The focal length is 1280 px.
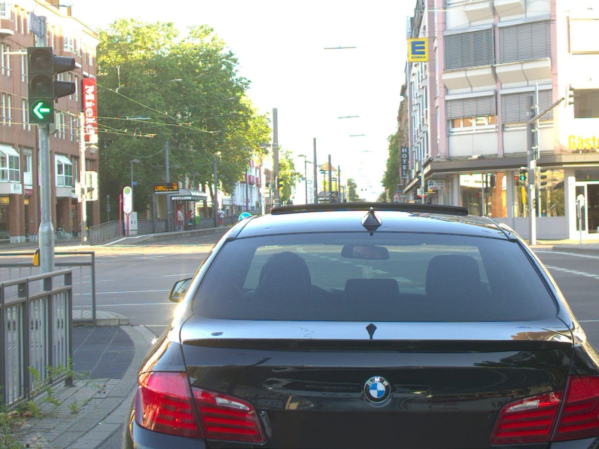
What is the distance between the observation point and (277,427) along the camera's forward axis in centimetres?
383

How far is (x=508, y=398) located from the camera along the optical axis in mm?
3881

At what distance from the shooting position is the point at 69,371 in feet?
33.1

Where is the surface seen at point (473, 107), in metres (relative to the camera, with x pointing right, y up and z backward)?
(8.12, 5.41, -60.00)

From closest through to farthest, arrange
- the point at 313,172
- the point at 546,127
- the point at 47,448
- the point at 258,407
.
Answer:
the point at 258,407
the point at 47,448
the point at 546,127
the point at 313,172

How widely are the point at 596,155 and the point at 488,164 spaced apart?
5508 millimetres

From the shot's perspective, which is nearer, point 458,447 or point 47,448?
point 458,447

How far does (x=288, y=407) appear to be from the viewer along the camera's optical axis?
380cm

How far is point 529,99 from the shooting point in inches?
2265

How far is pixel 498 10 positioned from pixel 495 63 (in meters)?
2.36

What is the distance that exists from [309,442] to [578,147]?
5371cm

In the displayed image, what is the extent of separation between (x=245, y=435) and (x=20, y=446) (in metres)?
4.15

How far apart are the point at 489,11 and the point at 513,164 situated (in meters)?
7.15

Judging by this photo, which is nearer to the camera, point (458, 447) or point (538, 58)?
point (458, 447)

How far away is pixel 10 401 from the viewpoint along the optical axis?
7.67 metres

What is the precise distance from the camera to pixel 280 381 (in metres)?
3.78

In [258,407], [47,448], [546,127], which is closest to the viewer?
[258,407]

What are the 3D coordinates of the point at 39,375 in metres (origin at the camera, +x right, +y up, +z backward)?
(-1.78, -1.03, -8.83)

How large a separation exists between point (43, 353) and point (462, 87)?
52701 millimetres

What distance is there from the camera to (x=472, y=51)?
196 ft

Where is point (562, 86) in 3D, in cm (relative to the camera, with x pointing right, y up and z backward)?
(1151, 602, -5611)

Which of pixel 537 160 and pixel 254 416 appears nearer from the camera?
pixel 254 416

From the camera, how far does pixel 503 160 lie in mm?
58297
